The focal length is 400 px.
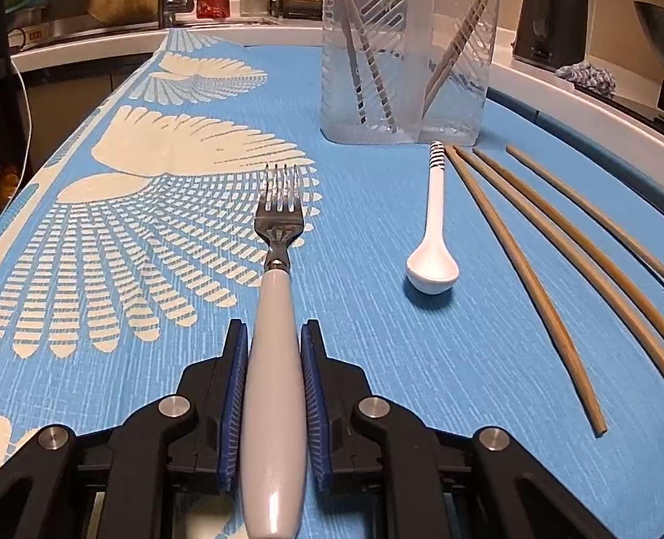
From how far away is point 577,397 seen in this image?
122 mm

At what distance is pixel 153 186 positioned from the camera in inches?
8.06

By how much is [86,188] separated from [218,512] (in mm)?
183

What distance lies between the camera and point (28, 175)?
63.3 centimetres

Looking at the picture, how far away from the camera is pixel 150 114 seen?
29.4 centimetres

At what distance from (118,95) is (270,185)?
22.6 centimetres

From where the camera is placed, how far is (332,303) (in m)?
0.155

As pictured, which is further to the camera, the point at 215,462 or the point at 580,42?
the point at 580,42

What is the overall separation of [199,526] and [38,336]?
8.6 centimetres

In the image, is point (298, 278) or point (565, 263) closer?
point (298, 278)

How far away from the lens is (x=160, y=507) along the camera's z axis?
53 millimetres

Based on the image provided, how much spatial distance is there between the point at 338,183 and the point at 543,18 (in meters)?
0.613

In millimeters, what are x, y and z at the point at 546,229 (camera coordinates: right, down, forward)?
(125, -20, 205)

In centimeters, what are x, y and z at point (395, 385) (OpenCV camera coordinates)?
(2.2, 3.9, 12.7)

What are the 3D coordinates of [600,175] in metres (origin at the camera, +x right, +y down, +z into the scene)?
(0.271, -0.083, 0.320)

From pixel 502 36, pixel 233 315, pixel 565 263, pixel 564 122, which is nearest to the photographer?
pixel 233 315

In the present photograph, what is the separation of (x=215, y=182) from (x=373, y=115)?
141 mm

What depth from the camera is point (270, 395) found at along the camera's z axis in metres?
0.103

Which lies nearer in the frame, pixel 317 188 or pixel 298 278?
pixel 298 278

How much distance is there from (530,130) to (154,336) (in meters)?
0.441

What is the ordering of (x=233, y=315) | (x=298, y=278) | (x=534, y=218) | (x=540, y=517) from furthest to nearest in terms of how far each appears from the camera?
(x=534, y=218), (x=298, y=278), (x=233, y=315), (x=540, y=517)

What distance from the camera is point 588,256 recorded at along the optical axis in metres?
0.198

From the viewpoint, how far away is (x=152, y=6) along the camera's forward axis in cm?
87.3
